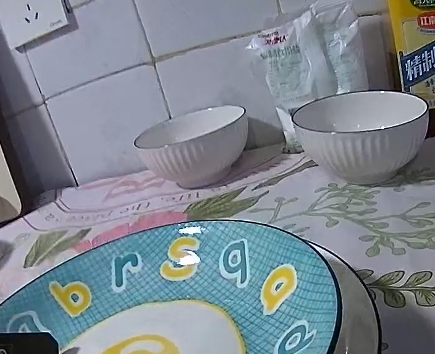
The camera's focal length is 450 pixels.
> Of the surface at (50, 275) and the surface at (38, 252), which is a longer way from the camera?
The surface at (38, 252).
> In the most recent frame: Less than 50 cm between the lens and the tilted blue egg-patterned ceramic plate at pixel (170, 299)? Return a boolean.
True
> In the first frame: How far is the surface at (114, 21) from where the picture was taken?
Around 50.2 cm.
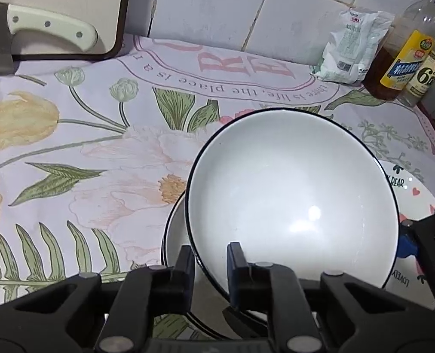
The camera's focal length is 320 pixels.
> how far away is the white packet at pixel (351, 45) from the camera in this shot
Around 44.5 cm.
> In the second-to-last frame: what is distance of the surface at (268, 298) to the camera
Around 19.1 cm.
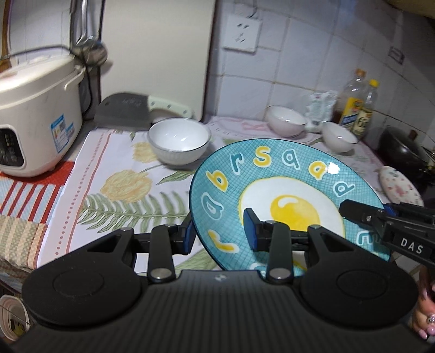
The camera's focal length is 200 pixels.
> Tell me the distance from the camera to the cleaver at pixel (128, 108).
Around 43.9 cm.
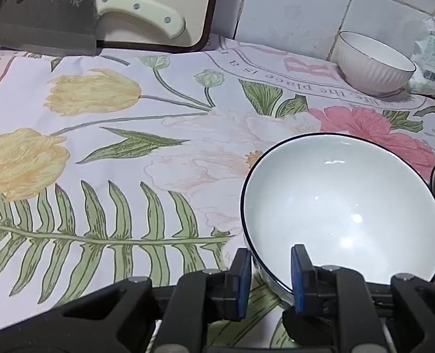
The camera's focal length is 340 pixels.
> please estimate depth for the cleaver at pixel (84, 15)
Around 34.1 cm.
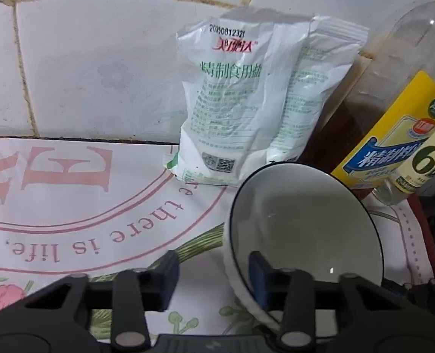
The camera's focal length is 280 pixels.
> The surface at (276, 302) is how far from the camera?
Around 9.5 cm.
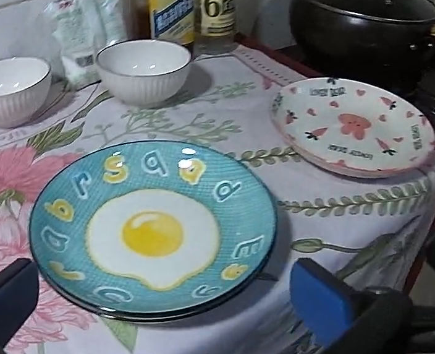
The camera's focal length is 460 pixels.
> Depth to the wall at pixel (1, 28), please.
Around 53.7 cm.
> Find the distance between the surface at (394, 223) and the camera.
Around 44.7 cm.
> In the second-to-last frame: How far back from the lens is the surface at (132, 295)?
Around 7.9 cm.
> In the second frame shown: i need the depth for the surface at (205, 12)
Around 41.1 cm.
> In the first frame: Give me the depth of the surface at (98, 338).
Around 21.6 cm.
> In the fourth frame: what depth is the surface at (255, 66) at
Around 40.6 cm.
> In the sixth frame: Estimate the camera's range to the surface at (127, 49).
Around 59.1 cm.
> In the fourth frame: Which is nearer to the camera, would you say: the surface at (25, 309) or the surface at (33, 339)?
The surface at (33, 339).
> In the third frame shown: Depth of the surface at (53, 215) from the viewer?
Around 24.7 cm.
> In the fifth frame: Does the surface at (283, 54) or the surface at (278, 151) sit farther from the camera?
The surface at (278, 151).
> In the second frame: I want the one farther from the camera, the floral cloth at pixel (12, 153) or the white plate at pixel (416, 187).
The white plate.
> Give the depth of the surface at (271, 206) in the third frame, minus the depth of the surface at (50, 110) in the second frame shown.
-11.1 cm.
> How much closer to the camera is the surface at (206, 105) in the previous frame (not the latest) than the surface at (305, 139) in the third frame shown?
39.9 cm.
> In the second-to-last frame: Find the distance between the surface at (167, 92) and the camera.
Around 20.7 cm.
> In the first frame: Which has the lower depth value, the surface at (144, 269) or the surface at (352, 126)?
The surface at (144, 269).
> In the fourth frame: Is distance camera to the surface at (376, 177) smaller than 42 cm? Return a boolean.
True
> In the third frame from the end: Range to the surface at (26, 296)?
Around 16.6 cm.
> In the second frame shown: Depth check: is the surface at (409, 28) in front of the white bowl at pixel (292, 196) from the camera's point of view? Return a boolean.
False
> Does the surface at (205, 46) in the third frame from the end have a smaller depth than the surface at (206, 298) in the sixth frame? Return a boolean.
False
